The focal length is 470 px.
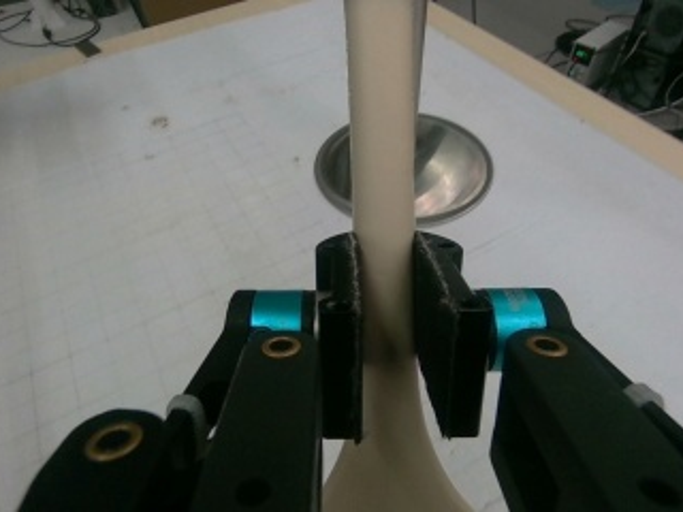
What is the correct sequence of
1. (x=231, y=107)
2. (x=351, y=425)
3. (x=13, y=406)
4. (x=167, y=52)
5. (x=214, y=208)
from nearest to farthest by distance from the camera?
1. (x=351, y=425)
2. (x=13, y=406)
3. (x=214, y=208)
4. (x=231, y=107)
5. (x=167, y=52)

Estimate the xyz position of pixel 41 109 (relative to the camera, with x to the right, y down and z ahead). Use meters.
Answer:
(-0.317, -0.155, 0.484)

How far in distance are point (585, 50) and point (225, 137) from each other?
149.0cm

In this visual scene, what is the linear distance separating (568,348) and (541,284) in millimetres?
259

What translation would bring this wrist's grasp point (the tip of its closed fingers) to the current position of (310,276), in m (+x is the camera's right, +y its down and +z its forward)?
(-0.029, 0.008, 0.209)

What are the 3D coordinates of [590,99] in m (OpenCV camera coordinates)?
(0.250, -0.158, 0.466)

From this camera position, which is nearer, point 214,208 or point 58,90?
point 214,208

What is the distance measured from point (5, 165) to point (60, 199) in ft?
0.295

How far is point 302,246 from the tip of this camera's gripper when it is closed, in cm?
23.1

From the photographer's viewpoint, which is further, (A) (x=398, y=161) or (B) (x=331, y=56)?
(B) (x=331, y=56)

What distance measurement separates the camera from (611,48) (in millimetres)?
1496

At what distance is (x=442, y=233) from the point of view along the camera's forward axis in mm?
340

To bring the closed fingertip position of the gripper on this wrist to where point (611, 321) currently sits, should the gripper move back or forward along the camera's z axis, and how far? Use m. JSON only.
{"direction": "forward", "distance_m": 0.176}

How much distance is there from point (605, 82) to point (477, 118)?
1424 millimetres

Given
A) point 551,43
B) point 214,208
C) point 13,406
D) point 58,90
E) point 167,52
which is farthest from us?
point 551,43

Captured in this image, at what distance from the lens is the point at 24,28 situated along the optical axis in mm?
1919

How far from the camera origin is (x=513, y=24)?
77.63 inches

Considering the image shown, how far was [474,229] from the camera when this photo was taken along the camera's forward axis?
1.121ft

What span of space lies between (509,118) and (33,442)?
43.7 centimetres

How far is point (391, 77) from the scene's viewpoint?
0.309 feet

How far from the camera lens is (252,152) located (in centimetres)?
41.5

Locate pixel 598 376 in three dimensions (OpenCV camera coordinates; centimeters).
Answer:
(3.4, 1.6, 6.1)

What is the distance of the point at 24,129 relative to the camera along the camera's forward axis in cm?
46.2

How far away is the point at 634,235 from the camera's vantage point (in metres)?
0.331

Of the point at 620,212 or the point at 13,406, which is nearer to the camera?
the point at 13,406

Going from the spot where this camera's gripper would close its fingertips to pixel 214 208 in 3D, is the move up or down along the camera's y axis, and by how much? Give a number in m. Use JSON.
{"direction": "up", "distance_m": 0.045}

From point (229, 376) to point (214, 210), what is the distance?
312 mm
